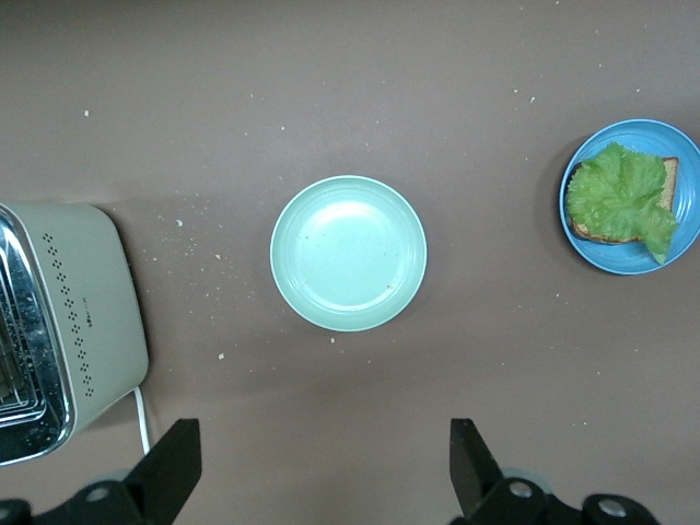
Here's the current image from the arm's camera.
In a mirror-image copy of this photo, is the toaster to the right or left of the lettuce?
right
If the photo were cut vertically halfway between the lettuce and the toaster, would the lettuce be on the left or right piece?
right
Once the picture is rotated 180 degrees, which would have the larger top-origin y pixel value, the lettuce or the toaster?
the lettuce
